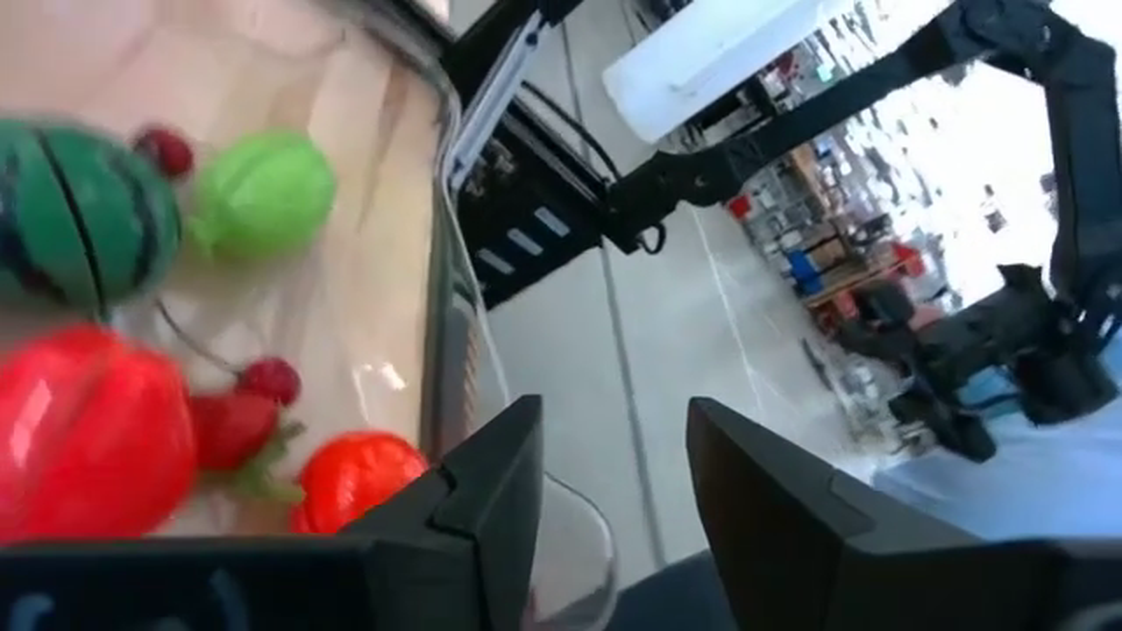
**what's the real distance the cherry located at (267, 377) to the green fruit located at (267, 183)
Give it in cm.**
approximately 8.1cm

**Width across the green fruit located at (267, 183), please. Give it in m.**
approximately 0.056m

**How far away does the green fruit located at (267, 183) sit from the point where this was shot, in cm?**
approximately 23.6cm

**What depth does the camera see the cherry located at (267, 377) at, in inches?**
approximately 8.8in

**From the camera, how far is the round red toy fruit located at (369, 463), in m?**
approximately 0.213m

